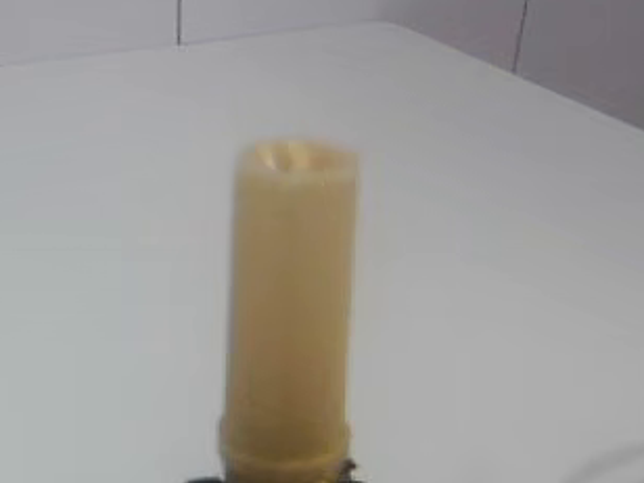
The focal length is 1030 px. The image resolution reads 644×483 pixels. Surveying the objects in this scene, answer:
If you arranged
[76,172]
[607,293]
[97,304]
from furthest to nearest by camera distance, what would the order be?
[76,172] > [607,293] > [97,304]

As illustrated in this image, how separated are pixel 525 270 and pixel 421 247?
59 mm

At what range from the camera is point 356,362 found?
479mm

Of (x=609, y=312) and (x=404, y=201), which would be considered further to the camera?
(x=404, y=201)

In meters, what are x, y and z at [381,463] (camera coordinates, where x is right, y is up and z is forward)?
(0.024, -0.090, 0.416)

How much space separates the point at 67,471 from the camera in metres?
0.394

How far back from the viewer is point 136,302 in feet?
1.670

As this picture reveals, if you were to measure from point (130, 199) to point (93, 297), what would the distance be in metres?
0.114

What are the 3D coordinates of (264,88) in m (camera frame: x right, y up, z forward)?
(-0.044, 0.117, 0.794)

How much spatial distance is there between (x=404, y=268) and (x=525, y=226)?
9.6 centimetres

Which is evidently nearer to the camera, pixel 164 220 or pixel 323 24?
pixel 164 220

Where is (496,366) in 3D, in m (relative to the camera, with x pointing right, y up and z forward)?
(0.081, -0.059, 0.486)

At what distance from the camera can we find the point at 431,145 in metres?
0.722

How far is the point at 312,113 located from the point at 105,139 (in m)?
0.156

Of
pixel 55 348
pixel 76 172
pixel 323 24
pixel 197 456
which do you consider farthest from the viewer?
pixel 323 24

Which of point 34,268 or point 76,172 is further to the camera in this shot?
point 76,172

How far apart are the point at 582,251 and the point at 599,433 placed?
17.1 cm

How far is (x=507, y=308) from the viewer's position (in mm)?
535

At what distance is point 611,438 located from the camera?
1.462ft

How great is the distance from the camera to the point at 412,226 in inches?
23.94

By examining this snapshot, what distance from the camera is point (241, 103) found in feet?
2.505

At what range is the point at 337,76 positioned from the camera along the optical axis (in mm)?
830

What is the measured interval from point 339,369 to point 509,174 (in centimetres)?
59.9
